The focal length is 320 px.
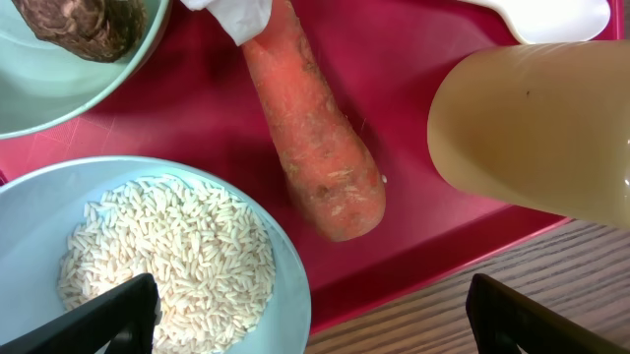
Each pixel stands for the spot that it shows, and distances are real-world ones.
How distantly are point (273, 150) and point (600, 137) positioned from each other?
11.7cm

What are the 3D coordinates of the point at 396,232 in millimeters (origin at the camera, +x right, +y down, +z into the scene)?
(44, 29, 173)

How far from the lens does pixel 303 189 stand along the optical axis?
12.2 centimetres

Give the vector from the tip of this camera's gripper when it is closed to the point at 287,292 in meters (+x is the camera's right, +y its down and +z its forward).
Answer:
(-0.011, 0.015, 0.041)

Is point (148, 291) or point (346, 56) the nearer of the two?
point (148, 291)

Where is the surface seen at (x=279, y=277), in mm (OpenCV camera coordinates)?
(-17, 46, 147)

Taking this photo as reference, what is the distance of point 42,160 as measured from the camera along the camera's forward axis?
13.3 centimetres

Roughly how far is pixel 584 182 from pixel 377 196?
65 millimetres

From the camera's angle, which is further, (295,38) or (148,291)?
(295,38)

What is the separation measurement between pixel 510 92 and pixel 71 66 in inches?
6.68

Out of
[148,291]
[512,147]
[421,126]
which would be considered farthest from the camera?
[421,126]

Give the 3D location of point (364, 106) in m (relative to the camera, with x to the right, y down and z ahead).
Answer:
(0.023, -0.034, 0.153)

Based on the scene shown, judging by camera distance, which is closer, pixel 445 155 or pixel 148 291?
pixel 148 291

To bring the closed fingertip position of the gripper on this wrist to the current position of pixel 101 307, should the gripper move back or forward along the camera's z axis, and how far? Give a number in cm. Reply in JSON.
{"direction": "back", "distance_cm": 2.4}

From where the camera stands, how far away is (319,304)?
0.17m

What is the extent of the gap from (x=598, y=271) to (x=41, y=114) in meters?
0.32

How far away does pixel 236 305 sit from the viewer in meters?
0.15

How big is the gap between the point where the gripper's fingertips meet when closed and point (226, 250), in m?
0.06

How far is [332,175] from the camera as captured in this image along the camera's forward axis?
11.9 cm

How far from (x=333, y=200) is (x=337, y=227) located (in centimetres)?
1.2

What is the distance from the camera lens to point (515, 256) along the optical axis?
7.72 inches

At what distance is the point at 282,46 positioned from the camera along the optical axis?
0.12 meters

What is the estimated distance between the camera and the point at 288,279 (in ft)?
0.44

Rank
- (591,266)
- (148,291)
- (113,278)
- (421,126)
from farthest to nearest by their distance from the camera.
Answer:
(591,266), (421,126), (113,278), (148,291)

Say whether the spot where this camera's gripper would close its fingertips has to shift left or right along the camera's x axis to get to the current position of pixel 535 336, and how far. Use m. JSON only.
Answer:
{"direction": "right", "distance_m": 0.048}

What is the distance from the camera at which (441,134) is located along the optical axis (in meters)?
0.15

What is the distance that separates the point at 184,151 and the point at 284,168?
5.0cm
